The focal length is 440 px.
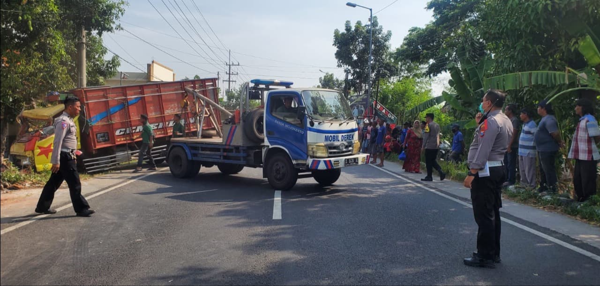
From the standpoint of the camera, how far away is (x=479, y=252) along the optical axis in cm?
479

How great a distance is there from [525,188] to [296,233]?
605 centimetres

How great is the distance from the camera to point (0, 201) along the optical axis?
3.16m

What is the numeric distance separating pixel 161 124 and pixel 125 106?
1497 mm

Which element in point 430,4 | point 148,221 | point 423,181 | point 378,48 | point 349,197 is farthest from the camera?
point 378,48

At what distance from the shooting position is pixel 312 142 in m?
9.31

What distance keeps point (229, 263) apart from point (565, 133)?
27.6ft

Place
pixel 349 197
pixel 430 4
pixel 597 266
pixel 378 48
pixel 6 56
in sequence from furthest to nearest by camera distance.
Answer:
1. pixel 378 48
2. pixel 430 4
3. pixel 349 197
4. pixel 597 266
5. pixel 6 56

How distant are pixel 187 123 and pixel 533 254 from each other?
12412 millimetres

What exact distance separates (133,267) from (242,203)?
378 cm

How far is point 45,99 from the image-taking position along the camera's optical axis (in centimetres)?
1178

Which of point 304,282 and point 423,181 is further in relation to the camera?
point 423,181

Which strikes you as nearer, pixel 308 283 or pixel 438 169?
pixel 308 283

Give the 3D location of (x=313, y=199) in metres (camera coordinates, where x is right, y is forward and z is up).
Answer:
(0.28, 8.77, -1.15)

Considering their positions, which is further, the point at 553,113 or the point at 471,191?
the point at 553,113

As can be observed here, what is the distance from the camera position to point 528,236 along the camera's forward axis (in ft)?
19.8

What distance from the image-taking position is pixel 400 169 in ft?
50.5

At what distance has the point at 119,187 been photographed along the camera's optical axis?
10.2 metres

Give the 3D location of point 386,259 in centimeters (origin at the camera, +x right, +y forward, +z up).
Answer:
(97, 493, -133)

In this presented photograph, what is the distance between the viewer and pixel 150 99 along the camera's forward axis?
14.9m

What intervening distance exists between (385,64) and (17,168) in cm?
3081

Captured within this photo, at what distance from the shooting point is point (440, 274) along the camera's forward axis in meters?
4.49

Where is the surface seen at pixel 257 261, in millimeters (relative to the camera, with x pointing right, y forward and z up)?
(-477, 4844, -1322)
